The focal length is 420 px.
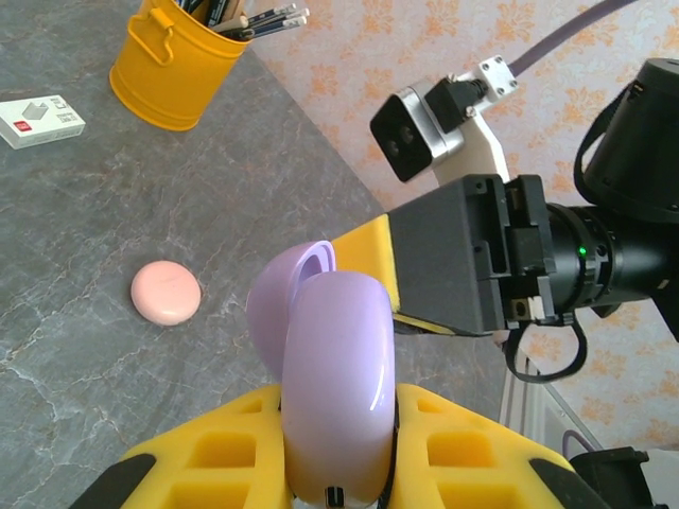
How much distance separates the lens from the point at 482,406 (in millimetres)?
528

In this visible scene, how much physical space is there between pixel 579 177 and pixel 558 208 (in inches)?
1.28

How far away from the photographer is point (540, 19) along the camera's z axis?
1.695 ft

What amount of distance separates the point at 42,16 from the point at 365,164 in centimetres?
45.1

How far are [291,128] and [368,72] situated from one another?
160mm

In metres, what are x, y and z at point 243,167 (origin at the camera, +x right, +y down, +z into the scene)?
(-0.101, -0.099, 0.465)

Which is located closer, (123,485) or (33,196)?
(123,485)

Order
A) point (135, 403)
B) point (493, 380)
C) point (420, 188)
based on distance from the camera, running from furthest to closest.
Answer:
1. point (420, 188)
2. point (493, 380)
3. point (135, 403)

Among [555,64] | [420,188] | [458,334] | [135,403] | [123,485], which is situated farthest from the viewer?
[420,188]

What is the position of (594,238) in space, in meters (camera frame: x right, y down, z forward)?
(0.129, -0.009, 0.205)

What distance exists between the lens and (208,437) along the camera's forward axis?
0.227ft

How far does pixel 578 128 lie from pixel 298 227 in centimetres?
39.1

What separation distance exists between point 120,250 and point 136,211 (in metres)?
0.043

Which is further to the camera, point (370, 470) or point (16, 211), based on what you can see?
point (16, 211)

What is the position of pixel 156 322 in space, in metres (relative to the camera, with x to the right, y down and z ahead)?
(-0.126, 0.048, 0.293)

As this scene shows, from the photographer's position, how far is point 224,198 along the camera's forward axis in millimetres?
417

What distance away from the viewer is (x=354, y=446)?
65 millimetres

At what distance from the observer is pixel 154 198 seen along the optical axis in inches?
14.13

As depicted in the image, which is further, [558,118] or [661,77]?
[558,118]

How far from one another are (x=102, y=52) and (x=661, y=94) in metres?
0.460

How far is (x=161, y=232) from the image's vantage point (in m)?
0.346

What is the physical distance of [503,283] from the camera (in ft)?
0.579

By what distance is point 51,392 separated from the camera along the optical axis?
237 mm
